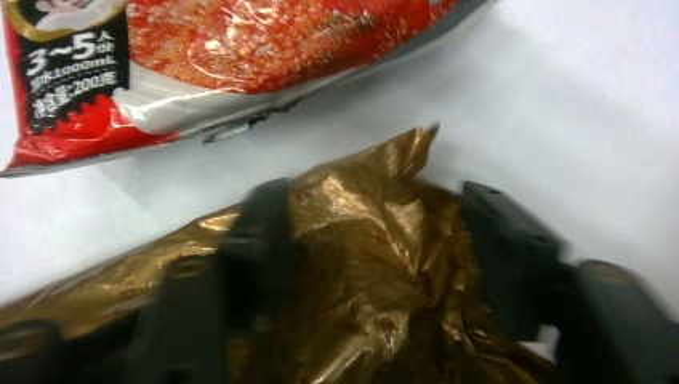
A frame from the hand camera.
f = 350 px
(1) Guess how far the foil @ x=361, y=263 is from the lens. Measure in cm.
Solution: 8.6
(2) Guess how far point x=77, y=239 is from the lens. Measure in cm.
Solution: 12.3
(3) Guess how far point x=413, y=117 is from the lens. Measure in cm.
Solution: 11.9
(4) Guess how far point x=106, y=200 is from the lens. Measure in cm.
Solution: 12.5
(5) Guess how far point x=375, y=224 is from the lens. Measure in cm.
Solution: 8.5
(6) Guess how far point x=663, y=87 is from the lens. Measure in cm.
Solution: 11.2
